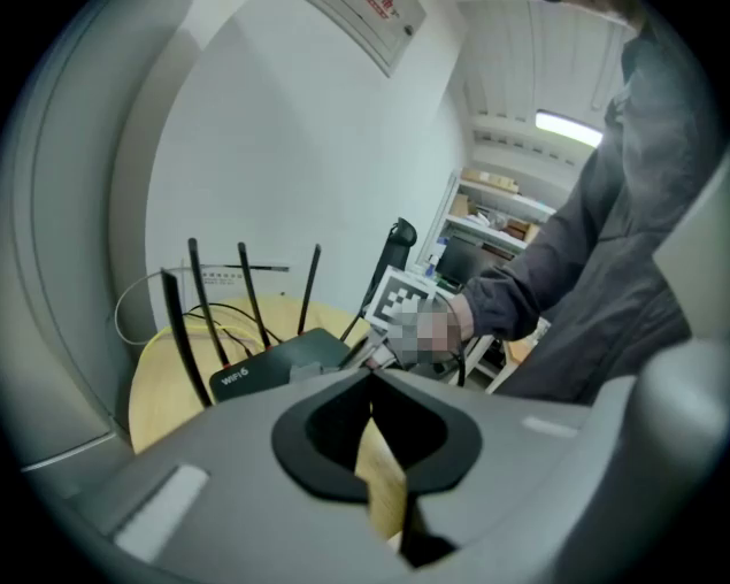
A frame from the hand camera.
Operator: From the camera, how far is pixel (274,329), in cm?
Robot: 38 cm
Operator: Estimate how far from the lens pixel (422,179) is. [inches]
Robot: 45 in
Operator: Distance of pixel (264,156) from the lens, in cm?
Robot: 34 cm
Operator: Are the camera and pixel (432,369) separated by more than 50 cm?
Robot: nope
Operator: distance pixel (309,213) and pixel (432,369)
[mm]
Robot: 542 mm
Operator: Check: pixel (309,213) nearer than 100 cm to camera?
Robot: yep
